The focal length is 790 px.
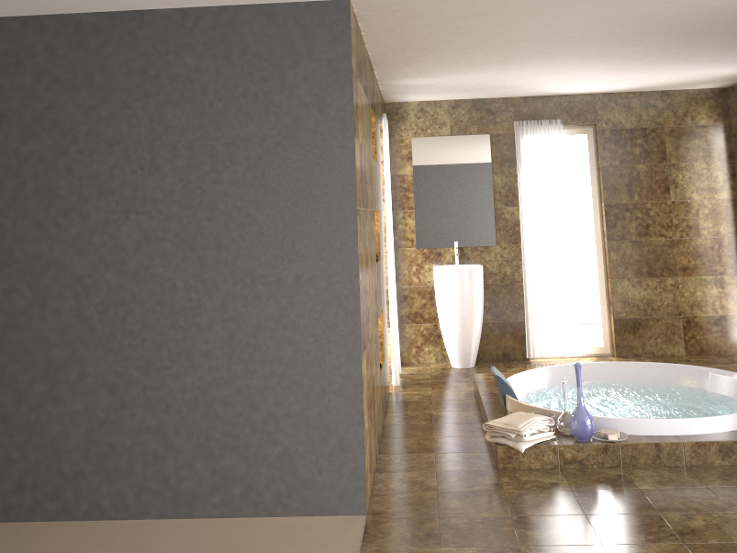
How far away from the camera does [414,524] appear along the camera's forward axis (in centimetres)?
393

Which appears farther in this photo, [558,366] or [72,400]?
[558,366]

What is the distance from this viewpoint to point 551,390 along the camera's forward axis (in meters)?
6.08

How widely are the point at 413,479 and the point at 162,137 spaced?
2.23 metres

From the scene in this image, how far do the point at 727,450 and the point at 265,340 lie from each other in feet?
8.38

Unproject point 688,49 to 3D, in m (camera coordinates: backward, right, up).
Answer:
(-5.51, 2.32, 1.61)

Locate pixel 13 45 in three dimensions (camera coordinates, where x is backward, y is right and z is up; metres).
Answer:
(-4.03, -1.87, 1.19)

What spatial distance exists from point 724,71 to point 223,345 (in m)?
4.92

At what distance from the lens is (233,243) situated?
13.2ft

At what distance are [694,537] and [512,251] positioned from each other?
14.0 ft

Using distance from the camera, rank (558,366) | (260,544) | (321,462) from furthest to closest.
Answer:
(558,366) → (321,462) → (260,544)

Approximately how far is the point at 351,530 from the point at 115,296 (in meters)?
1.57

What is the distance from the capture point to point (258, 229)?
4.01 m

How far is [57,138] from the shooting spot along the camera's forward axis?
13.3 ft

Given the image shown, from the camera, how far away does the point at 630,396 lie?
230 inches

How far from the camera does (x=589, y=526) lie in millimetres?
3817

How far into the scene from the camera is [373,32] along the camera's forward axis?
4.67 m

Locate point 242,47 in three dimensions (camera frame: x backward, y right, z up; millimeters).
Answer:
(-3950, -652, 1160)

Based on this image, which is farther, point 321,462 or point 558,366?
point 558,366

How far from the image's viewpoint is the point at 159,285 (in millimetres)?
4068

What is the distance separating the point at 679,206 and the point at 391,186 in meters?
2.76

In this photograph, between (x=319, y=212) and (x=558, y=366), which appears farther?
(x=558, y=366)

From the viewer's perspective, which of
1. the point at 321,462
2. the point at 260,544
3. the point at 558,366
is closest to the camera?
the point at 260,544
